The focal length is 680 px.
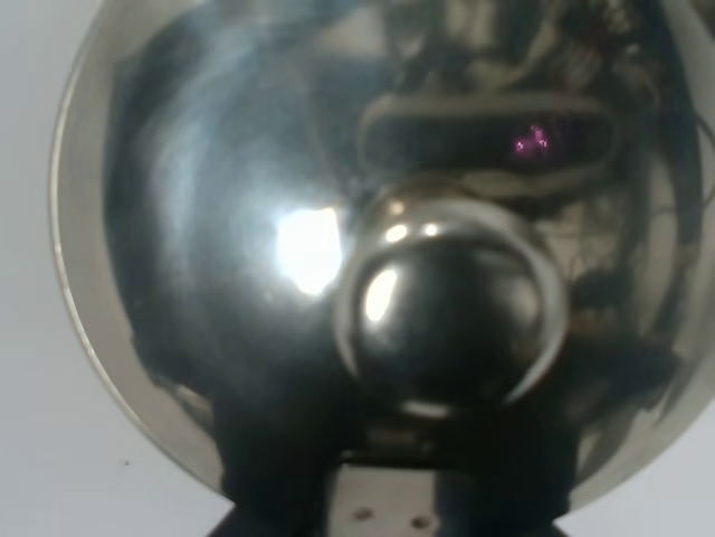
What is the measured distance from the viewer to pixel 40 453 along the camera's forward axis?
26.2 cm

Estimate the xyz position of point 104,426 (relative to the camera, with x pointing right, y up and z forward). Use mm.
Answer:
(-99, -59, 262)

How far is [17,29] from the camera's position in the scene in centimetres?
25.7

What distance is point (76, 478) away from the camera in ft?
0.861

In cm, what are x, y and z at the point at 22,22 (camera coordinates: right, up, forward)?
(-12.8, 9.4, 25.7)

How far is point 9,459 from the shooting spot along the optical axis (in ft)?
0.861

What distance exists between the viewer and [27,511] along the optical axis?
0.262m

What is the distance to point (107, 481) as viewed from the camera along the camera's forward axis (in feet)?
0.862

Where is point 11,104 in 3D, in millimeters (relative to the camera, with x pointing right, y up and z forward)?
(-132, 63, 257)

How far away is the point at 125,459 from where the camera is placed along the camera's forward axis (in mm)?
262

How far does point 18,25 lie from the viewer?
257 millimetres

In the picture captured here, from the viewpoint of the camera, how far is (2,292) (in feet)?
0.857
